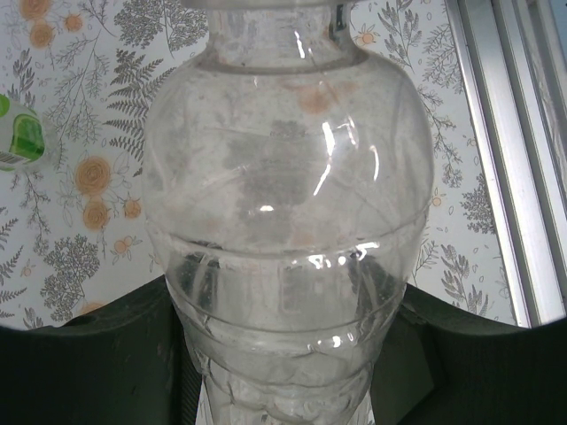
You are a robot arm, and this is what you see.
Prompt: Camera distance of pixel <163, 268>? A rough figure will do.
Response: 322 mm

Prompt: what is distance of pixel <469, 173> to the camera
A rough figure will do.
Response: 310 mm

Prompt: Of pixel <128, 108> and pixel <494, 229>, which one is farther from the camera?
Response: Pixel <128, 108>

Prompt: Find out if pixel <424, 232> is farther than 400 mm from the camera
Reply YES or NO.
Response: NO

